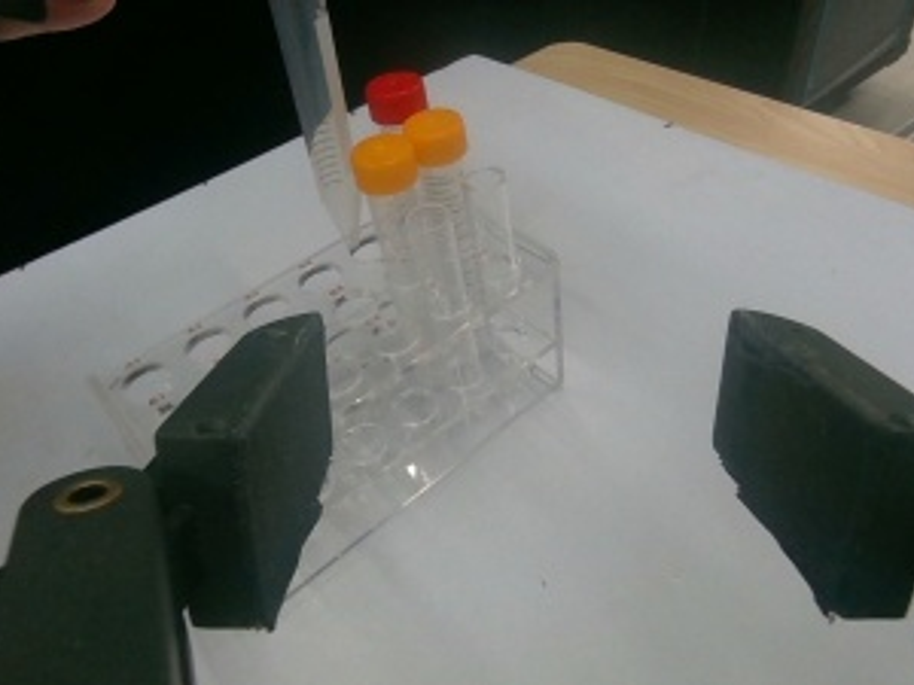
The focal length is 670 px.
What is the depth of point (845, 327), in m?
0.297
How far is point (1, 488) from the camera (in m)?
0.287
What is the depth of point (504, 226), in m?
0.235
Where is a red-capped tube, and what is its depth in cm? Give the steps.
Pixel: (397, 95)
Opposite edges: (370, 105), (425, 87)
Size in pixels = sqrt((425 - 370)**2 + (105 - 87)**2) = 58 px
Actual size ~ 2.0 cm
Distance = focal length * actual size / size in pixels = 670 * 2.0 / 58 = 23.1 cm
